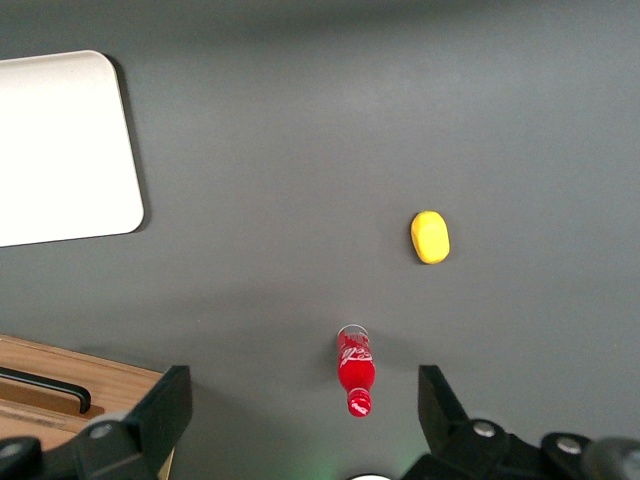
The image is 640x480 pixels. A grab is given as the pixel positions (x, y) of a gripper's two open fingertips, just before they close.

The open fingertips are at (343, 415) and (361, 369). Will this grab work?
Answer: Yes

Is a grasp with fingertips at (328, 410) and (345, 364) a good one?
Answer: No

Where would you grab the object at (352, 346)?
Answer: [[340, 387], [376, 392]]

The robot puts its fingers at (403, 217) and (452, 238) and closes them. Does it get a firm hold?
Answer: Yes

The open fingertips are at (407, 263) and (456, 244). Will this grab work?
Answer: Yes

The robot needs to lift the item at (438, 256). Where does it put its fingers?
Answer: [[405, 241], [448, 231]]

